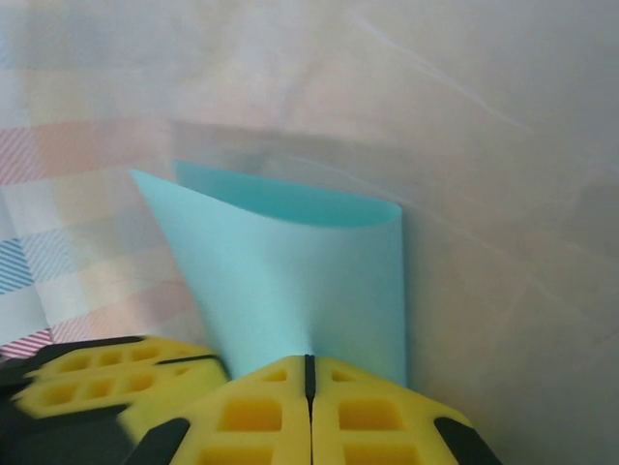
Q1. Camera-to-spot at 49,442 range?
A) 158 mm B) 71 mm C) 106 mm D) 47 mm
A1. C)

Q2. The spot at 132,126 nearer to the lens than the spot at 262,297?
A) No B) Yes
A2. A)

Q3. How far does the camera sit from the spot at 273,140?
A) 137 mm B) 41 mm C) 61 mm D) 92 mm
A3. D)

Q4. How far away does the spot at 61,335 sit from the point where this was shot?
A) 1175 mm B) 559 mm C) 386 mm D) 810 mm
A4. B)

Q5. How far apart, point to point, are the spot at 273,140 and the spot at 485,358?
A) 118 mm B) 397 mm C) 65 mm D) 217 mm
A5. C)

